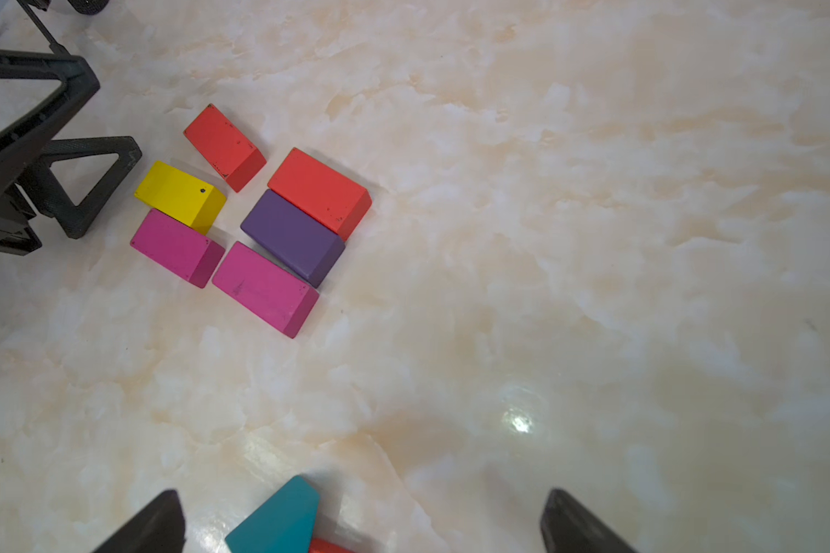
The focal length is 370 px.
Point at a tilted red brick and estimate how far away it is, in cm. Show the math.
Pixel: (223, 145)
Edge pixels: (209, 163), (240, 131)
Span in pixels = sqrt((240 - 209)^2 + (163 - 131)^2) = 45 px
Actual span: about 2.9 cm
Depth = focal length * actual span / span in pixels = 370 * 2.9 / 45 = 23.8 cm
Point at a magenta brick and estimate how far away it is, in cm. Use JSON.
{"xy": [263, 288], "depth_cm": 21.0}
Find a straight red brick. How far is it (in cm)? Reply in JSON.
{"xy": [318, 190], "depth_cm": 21.8}
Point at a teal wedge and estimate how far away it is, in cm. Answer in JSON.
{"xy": [274, 549], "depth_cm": 15.5}
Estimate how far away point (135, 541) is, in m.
0.07
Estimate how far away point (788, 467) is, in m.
0.14
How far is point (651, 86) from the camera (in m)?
0.20
